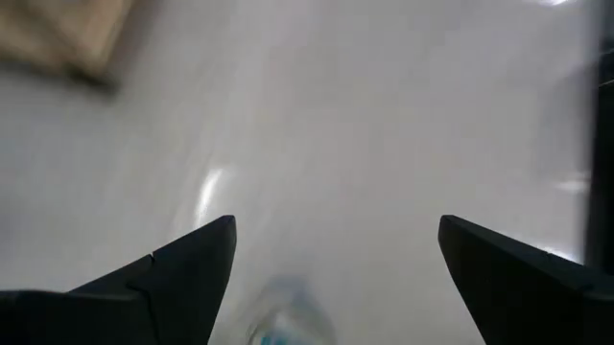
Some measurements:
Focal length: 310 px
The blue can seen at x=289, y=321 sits 33.8 centimeters from the camera.
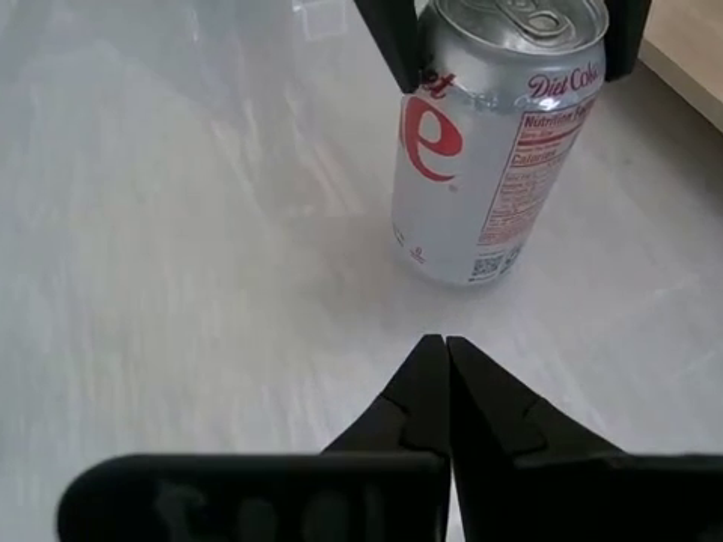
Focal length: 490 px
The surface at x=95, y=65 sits 32.6 centimeters from the camera.
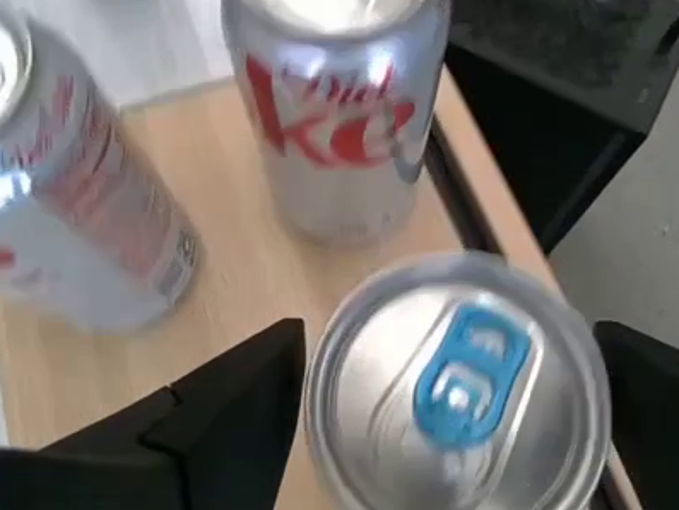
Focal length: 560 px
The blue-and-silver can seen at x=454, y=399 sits 8.4 centimeters from the camera.
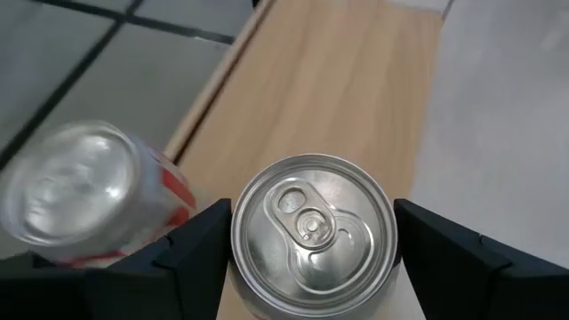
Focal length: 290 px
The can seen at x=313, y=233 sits 9.6 centimeters from the camera.
